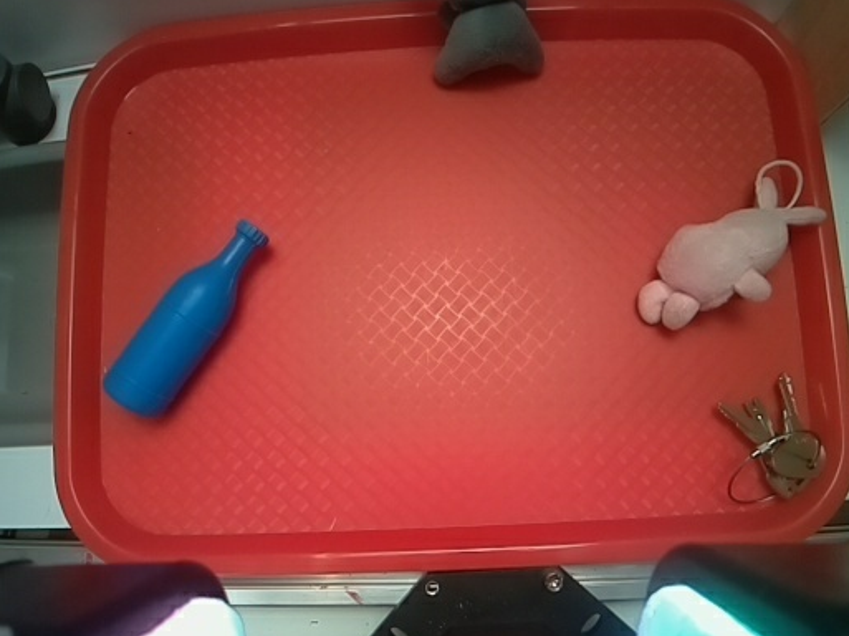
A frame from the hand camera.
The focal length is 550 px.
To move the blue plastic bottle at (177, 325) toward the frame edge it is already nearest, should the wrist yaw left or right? right
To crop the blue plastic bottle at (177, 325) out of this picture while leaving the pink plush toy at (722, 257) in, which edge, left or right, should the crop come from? left
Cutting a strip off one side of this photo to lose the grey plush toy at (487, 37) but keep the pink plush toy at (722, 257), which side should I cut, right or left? left
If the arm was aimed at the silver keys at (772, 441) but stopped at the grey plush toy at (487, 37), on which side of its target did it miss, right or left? left
